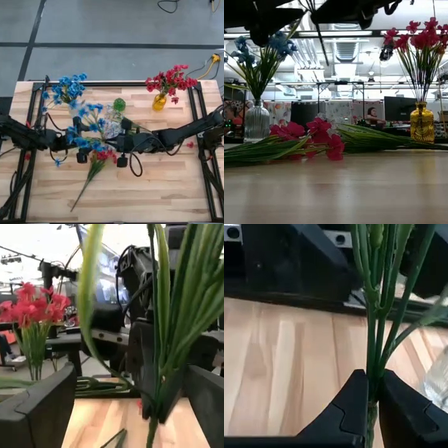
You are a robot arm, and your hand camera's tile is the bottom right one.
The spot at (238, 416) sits 32.1 centimeters from the camera.
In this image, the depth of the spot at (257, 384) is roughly 36.3 centimeters.
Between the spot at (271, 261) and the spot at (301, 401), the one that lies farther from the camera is the spot at (301, 401).
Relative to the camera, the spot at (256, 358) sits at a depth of 39.8 centimeters.
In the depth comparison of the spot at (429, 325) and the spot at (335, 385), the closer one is the spot at (335, 385).
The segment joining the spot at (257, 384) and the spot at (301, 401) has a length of 6.5 centimeters.
